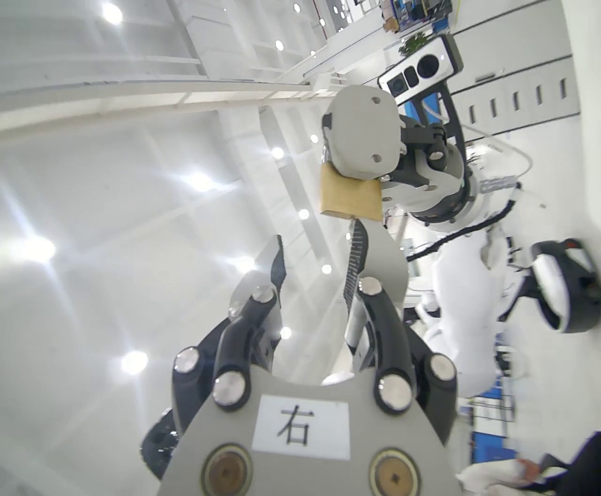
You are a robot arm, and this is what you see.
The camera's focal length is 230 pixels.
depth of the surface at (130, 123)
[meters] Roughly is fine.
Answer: 2.4 m
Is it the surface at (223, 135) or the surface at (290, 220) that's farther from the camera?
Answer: The surface at (290, 220)
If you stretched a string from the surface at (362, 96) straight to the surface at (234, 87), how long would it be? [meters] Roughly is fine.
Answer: 3.8 m
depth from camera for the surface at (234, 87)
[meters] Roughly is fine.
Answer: 3.2 m
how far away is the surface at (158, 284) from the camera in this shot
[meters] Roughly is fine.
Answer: 2.6 m
